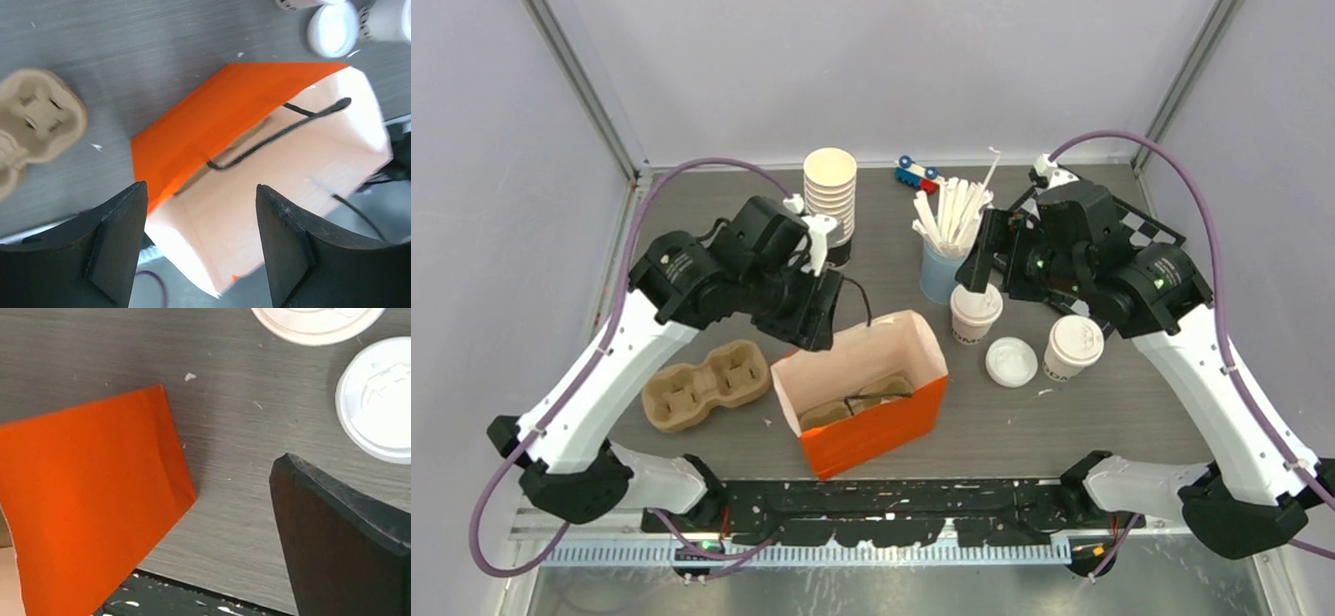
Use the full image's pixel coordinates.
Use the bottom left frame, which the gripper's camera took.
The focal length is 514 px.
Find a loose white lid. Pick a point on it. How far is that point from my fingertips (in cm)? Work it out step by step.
Where the fingertips would meet: at (129, 460), depth ~ 14.9 cm
Loose white lid: at (404, 401), depth ~ 37.7 cm
Forward = object depth - fingertip depth = 37.7 - 14.9 = 22.8 cm
Right of the fingertips ~ 19.9 cm
Down from the fingertips ~ -1.6 cm
Distance = sqrt(forward**2 + right**2 + down**2) = sqrt(22.8**2 + 19.9**2 + (-1.6)**2) = 30.3 cm
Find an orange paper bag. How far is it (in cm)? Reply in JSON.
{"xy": [83, 487], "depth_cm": 30.1}
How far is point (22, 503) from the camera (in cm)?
25.1
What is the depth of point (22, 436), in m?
0.266
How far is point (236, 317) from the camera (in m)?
0.441
